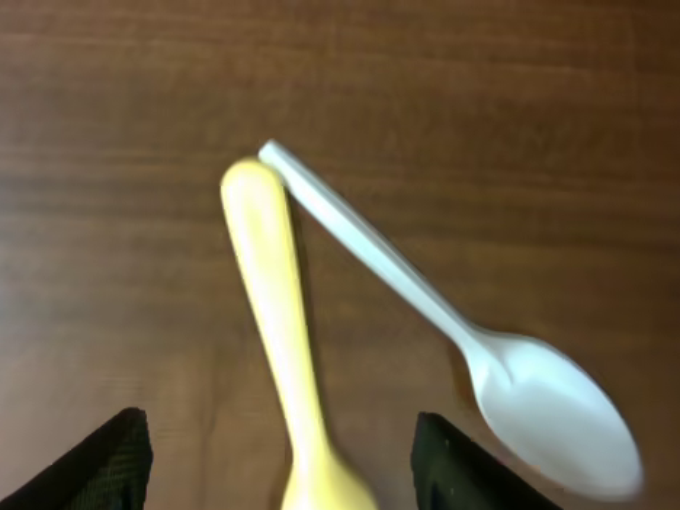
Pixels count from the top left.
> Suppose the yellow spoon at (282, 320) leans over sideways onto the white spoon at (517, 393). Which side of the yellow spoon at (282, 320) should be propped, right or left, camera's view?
right
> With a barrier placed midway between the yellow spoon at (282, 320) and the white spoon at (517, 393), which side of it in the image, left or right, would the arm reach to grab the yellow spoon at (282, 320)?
left
